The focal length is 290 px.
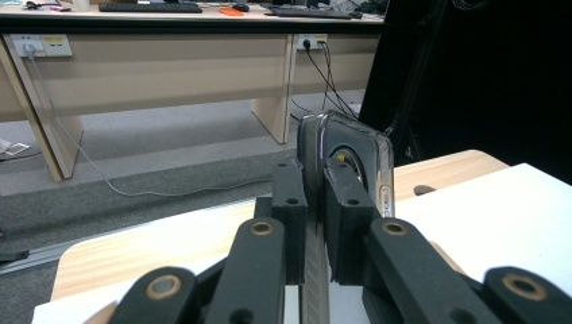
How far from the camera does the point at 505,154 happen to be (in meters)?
1.11

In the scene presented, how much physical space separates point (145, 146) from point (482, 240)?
1.80 metres

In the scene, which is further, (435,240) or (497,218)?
(497,218)

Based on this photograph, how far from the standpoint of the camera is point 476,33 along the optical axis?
3.671 feet

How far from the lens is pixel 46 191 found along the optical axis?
1408 millimetres

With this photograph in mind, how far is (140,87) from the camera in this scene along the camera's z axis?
1415 millimetres

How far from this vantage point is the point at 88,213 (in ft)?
4.30

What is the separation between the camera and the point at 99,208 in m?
1.34

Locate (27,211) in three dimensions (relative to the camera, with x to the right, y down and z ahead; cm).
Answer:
(-114.7, 21.8, 129.1)

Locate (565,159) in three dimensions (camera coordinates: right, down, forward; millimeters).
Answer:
(903, -7, 935)

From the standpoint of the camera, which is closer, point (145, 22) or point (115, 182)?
point (145, 22)

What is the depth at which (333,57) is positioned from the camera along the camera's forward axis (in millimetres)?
1686

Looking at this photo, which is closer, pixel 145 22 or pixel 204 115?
pixel 145 22

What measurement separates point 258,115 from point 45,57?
1.25 metres

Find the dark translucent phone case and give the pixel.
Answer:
(351,162)

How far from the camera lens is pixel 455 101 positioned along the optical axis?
126.2 cm

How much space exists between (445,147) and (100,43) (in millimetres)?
1613

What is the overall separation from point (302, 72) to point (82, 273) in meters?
1.52
